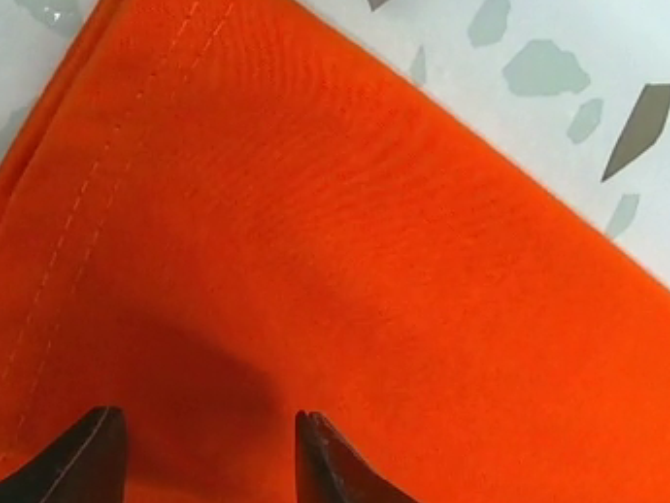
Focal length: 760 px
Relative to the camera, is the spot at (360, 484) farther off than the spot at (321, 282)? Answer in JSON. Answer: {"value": false}
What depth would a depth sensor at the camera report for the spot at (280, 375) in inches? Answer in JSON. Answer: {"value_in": 6.7}
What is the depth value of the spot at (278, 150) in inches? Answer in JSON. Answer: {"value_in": 6.1}
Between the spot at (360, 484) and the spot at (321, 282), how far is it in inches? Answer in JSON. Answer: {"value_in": 2.7}
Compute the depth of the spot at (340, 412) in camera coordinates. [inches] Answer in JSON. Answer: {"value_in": 6.9}
